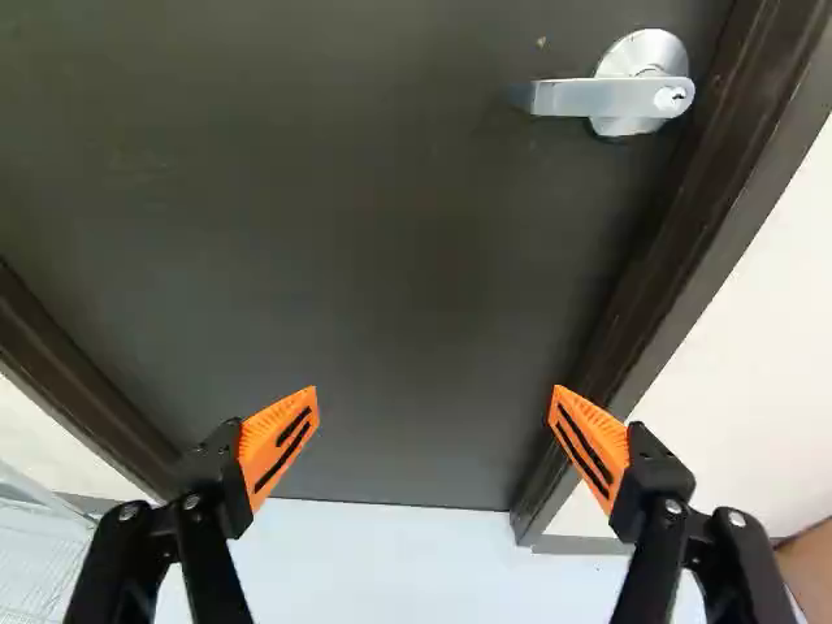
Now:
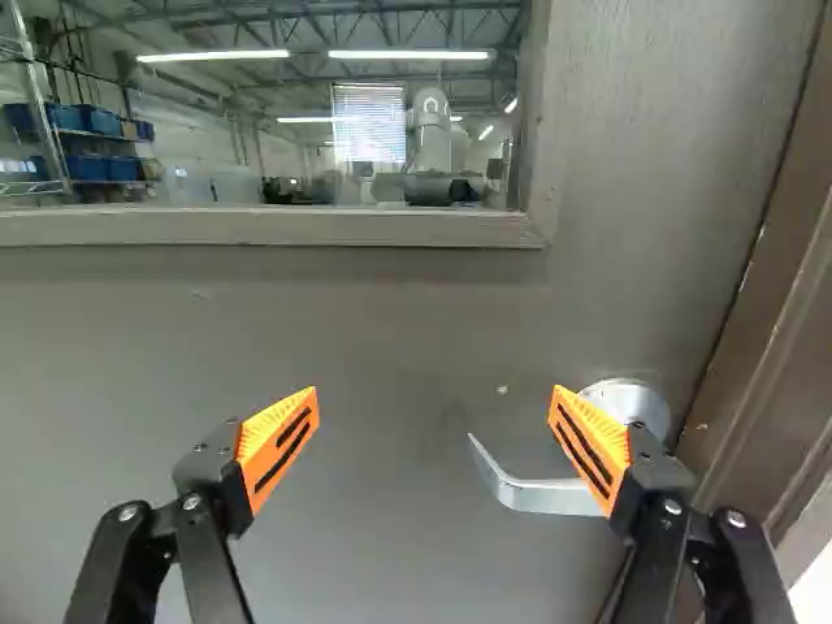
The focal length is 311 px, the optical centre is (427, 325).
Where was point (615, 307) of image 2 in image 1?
out of view
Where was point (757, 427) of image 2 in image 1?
[760, 56]
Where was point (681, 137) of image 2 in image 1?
out of view
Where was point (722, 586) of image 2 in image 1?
on the gripper
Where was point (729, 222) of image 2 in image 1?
out of view
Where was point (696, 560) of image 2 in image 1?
on the gripper
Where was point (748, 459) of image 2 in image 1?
[748, 92]
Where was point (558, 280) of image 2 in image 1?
out of view
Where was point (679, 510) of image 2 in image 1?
on the gripper
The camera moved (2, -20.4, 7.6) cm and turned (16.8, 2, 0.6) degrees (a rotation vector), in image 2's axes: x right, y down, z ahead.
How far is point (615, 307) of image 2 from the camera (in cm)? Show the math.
In image 1: out of view, so can't triangulate
Depth ≈ 23.1 cm
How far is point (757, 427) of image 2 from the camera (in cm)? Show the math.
In image 1: (760, 56)
Lens distortion: too large to triangulate
Depth ≈ 20.5 cm
